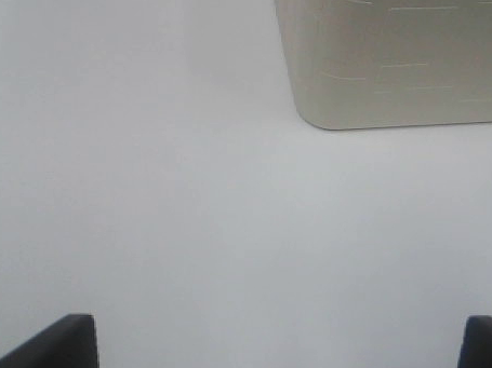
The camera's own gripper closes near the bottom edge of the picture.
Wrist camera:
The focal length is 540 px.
you're the gripper. is the beige bin at pixel <436, 43> less than 130mm from your fingertips? Format: JSON
Answer: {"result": false}
